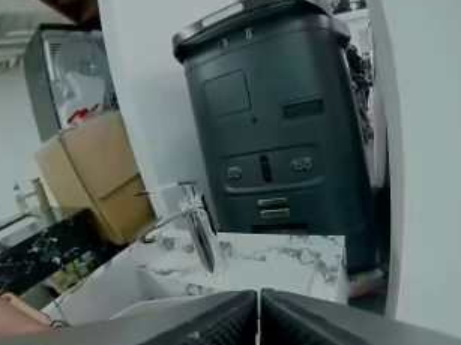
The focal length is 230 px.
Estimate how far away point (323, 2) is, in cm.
54.5
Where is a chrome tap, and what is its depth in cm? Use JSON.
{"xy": [197, 234], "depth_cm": 36.7}
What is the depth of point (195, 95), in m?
0.742
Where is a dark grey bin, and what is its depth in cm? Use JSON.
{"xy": [277, 123], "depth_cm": 65.5}
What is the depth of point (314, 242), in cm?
35.5
